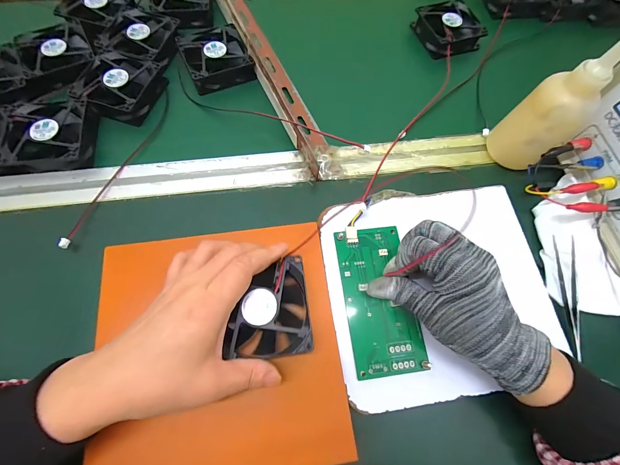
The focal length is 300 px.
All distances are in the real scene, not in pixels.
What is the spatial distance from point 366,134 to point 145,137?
0.385 meters

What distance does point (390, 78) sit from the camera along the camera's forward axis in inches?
21.11

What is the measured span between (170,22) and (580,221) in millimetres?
541

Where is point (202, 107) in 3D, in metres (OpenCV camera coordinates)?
(-0.137, -0.159, 0.377)

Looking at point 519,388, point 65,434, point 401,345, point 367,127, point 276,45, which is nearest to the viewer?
point 65,434

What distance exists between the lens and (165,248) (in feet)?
0.893

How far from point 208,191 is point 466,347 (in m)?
0.283

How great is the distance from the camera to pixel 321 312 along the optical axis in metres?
0.268

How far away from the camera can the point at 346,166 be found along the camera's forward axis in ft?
1.139

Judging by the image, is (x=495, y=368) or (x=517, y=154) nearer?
(x=495, y=368)

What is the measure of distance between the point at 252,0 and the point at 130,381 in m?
0.528

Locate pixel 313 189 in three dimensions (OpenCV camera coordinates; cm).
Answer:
(0.4, -4.9, 33.9)

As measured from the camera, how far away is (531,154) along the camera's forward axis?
1.054 feet

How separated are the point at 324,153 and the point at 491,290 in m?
0.221

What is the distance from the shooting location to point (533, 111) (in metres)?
0.300

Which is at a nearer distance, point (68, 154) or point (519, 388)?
point (519, 388)

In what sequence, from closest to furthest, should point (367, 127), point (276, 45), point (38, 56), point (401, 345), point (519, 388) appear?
point (519, 388) → point (401, 345) → point (38, 56) → point (276, 45) → point (367, 127)

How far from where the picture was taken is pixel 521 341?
21.8cm

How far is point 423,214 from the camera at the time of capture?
30.9 cm

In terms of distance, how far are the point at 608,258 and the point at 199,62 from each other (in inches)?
20.11

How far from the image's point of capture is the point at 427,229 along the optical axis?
0.808ft

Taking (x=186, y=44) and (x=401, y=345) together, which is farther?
(x=186, y=44)

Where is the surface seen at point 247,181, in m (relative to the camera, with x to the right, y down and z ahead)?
(-0.071, -0.058, 0.335)
